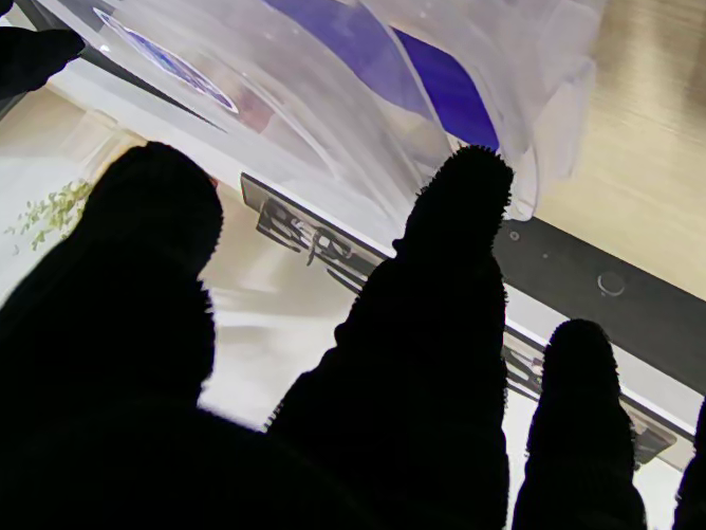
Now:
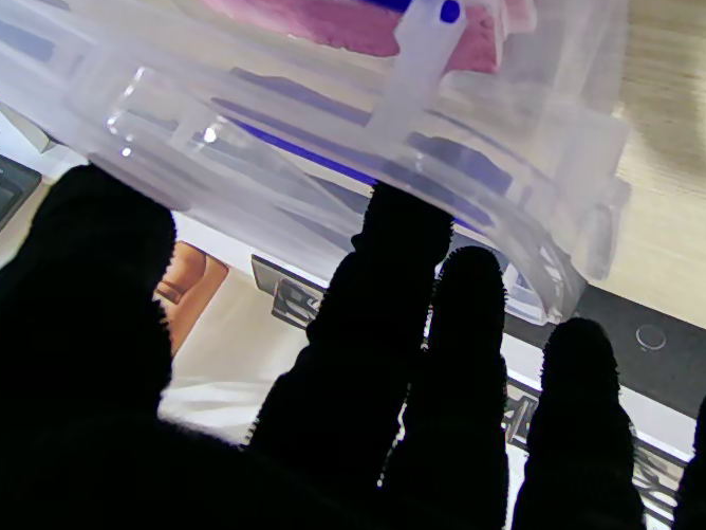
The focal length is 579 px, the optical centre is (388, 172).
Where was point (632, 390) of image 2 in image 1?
hidden
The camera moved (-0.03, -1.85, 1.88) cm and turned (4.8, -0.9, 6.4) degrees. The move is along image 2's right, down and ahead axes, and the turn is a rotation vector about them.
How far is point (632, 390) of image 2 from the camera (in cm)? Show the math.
Match in image 1: hidden, so can't triangulate
Depth by eye ≈ 45.8 cm
